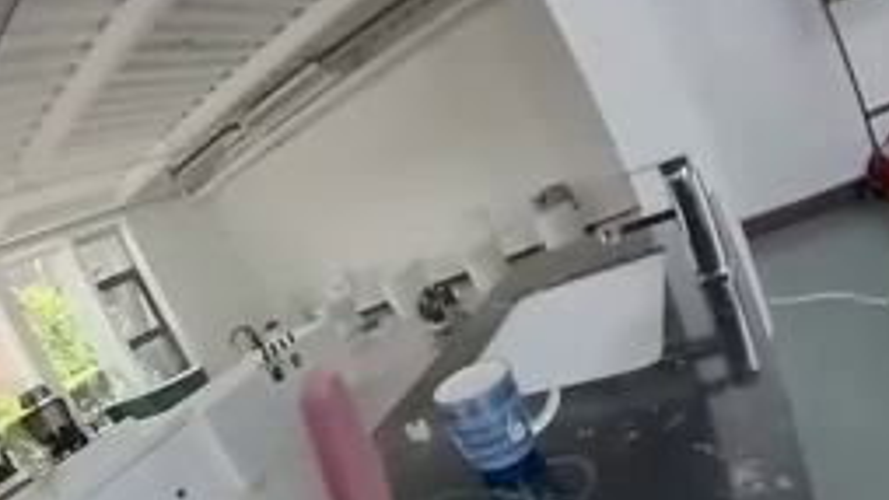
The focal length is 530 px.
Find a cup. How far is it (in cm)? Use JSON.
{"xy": [484, 410], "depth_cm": 45.1}
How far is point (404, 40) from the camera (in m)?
5.076
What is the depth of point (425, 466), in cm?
56.7
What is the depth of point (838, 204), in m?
1.863
